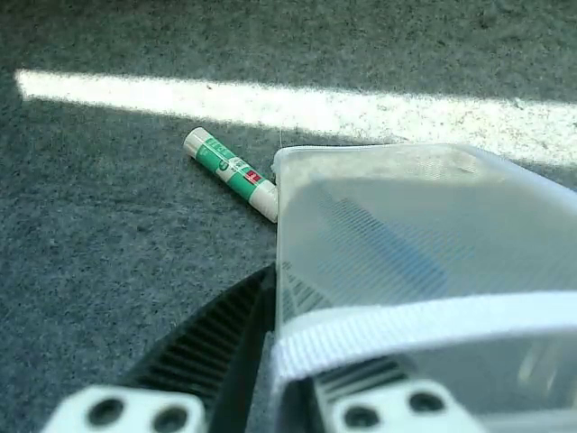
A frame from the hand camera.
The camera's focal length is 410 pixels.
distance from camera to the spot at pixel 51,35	308 mm.
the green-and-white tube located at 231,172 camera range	261 mm.
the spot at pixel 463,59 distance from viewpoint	288 mm.
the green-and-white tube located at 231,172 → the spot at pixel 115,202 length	86 mm.
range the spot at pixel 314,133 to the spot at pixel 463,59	118 mm.
